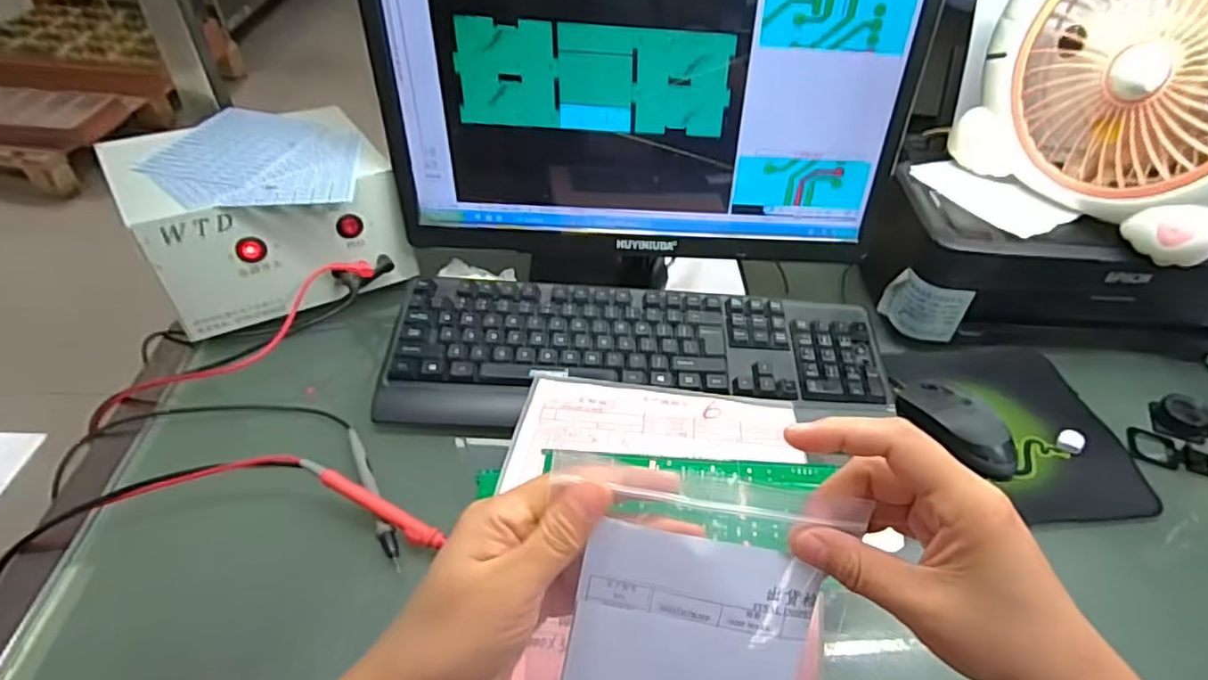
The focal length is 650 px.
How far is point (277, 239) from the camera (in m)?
0.54
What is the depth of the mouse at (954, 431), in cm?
56.0
